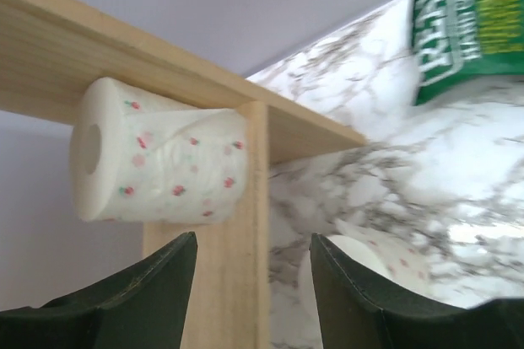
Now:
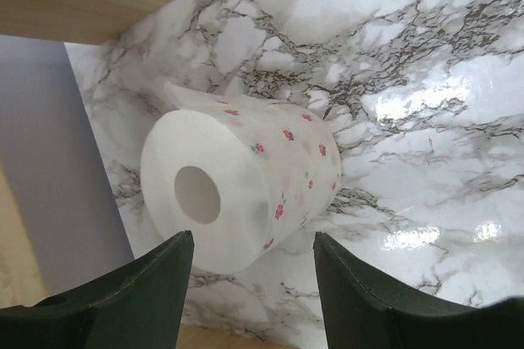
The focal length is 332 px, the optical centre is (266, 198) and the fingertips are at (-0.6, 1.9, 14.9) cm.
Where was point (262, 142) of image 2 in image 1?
[391, 265]
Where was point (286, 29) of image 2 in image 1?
[403, 191]
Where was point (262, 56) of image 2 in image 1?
[382, 203]
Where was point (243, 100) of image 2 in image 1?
[373, 233]
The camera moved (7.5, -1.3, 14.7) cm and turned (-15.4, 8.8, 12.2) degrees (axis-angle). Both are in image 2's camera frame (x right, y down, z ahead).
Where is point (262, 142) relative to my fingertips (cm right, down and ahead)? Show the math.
Match in image 1: (391, 265)
Lens distortion: small
Without the rotation = (391, 265) rotated by (15.4, -8.8, -12.2) degrees = (336, 153)
Shift in x = 336 − 262 = 74 px
Pixels from centre = 336 − 266 = 70 px
Depth = (focal length × move right − pixels from centre × move ahead) ÷ shift = (332 × 7.5 − 70 × 14.7) ÷ 74 = (2490 − 1029) ÷ 74 = 1461 ÷ 74 = 19.7 cm
Right of the camera = (x − centre x) × depth ÷ focal length = (262 − 266) × 19.7 ÷ 332 = -0.2 cm
Down from the camera = (y − centre y) × depth ÷ focal length = (142 − 198) × 19.7 ÷ 332 = -3.3 cm
From the fingertips = (right, down, depth) − fingertips = (-0.2, -3.3, 19.7) − (-0.6, 1.9, 14.9) = (0.4, -5.2, 4.8) cm
Between the fingers? no
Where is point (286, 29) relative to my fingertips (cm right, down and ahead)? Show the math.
Match in image 1: (403, 191)
Lens distortion: small
Without the rotation = (403, 191) rotated by (15.4, -8.8, -12.2) degrees = (338, 78)
Shift in x = 338 − 286 = 52 px
Pixels from centre = 338 − 266 = 72 px
Depth = (focal length × move right − pixels from centre × move ahead) ÷ shift = (332 × 7.5 − 72 × 14.7) ÷ 52 = (2490 − 1058.4) ÷ 52 = 1431.6 ÷ 52 = 27.5 cm
Right of the camera = (x − centre x) × depth ÷ focal length = (286 − 266) × 27.5 ÷ 332 = 1.7 cm
Down from the camera = (y − centre y) × depth ÷ focal length = (29 − 198) × 27.5 ÷ 332 = -14.0 cm
From the fingertips = (right, down, depth) − fingertips = (1.7, -14.0, 27.5) − (-0.6, 1.9, 14.9) = (2.3, -15.9, 12.6) cm
Between the fingers? no
